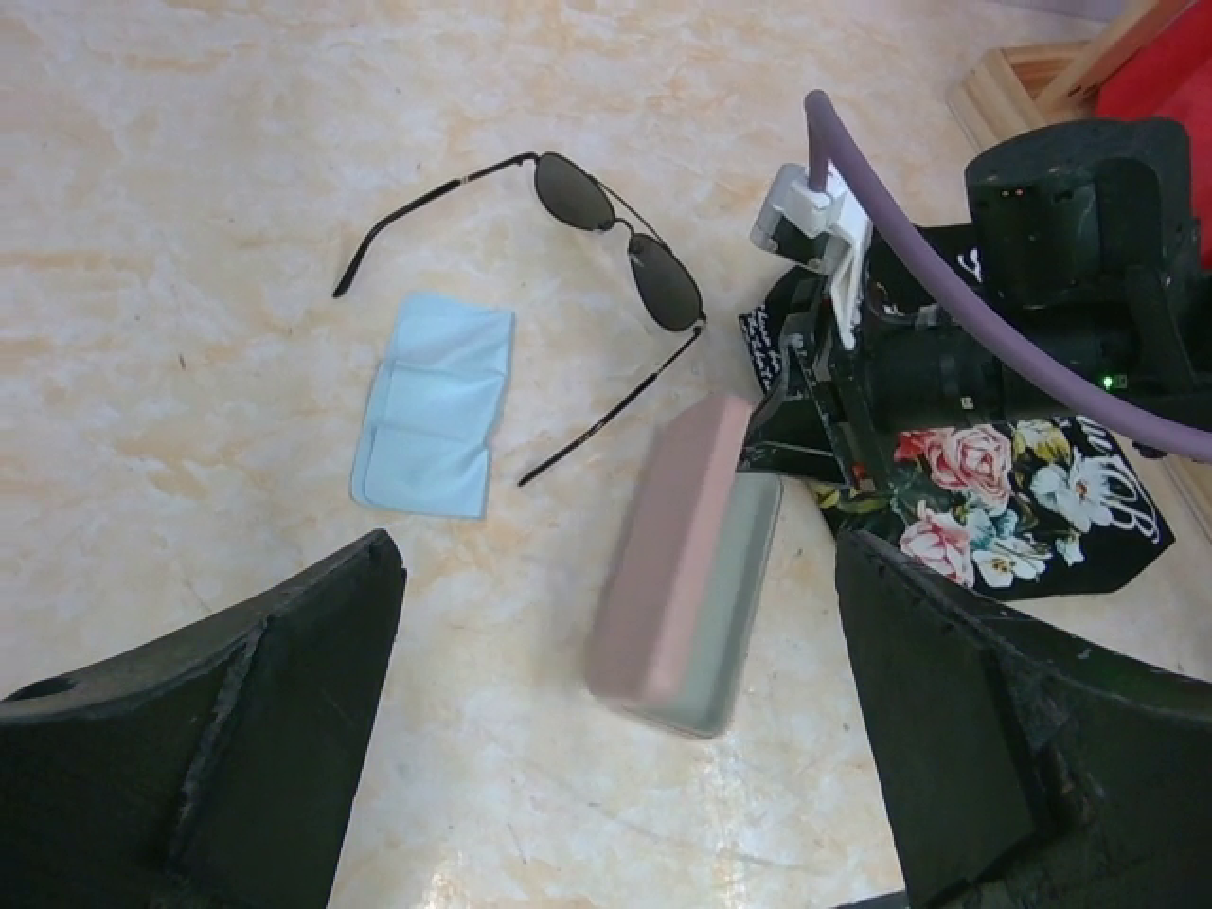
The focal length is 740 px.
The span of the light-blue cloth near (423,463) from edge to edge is 7 centimeters.
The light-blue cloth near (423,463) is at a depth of 40 centimeters.
